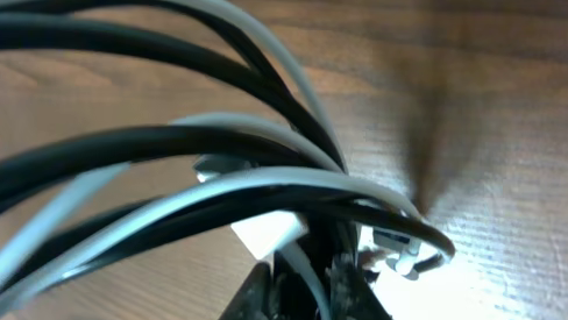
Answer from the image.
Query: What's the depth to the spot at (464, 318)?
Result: roughly 16.4 centimeters
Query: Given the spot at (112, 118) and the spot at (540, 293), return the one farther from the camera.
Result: the spot at (112, 118)
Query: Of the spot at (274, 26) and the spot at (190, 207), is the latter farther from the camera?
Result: nope
